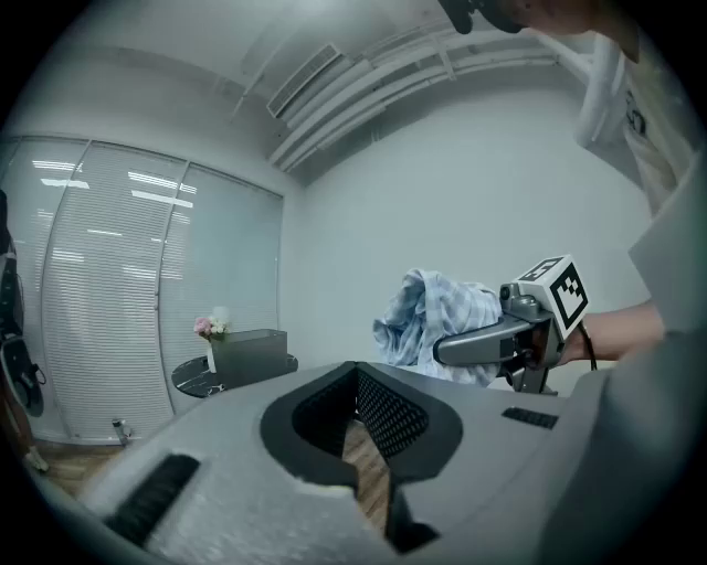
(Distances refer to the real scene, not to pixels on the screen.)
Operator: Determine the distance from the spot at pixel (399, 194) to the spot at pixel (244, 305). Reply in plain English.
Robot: Straight-line distance, the spot at pixel (399, 194) to the spot at pixel (244, 305): 1.72 meters.
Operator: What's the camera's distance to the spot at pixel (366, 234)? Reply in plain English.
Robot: Seen from the camera, the spot at pixel (366, 234) lies at a depth of 1.44 meters.
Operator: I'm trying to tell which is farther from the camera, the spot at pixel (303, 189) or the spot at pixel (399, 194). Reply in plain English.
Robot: Between the spot at pixel (399, 194) and the spot at pixel (303, 189), the one that lies farther from the camera is the spot at pixel (303, 189).
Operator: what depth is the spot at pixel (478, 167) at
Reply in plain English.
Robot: The spot at pixel (478, 167) lies at roughly 0.94 meters from the camera.
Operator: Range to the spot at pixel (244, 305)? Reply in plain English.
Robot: The spot at pixel (244, 305) appears at a camera distance of 1.40 meters.
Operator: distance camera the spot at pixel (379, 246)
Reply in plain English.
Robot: The picture puts the spot at pixel (379, 246) at a depth of 1.36 meters.
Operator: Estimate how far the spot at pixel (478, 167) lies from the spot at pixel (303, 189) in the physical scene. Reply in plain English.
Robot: The vector from the spot at pixel (303, 189) to the spot at pixel (478, 167) has a length of 2.01 meters.
